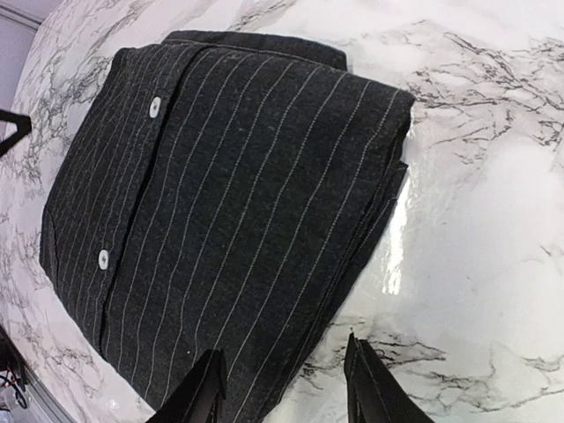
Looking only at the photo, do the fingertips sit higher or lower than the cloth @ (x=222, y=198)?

Lower.

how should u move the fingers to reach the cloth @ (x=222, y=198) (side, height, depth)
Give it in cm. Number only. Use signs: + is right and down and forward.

-2.3, -3.6, 5.4

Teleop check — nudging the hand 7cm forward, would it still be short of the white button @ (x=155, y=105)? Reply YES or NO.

YES.

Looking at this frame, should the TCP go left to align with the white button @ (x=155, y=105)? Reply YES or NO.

YES.

